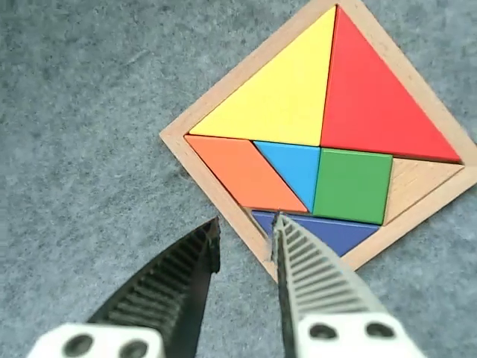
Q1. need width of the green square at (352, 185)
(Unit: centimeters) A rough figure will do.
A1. 3 cm

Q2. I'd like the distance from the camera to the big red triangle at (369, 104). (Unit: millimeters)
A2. 166 mm

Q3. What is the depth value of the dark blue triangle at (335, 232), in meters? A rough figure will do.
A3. 0.17 m

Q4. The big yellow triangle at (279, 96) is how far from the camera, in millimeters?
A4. 170 mm

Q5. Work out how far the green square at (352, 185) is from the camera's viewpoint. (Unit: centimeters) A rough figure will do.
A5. 17 cm

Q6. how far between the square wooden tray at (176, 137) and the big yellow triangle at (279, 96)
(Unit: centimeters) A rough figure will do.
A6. 6 cm

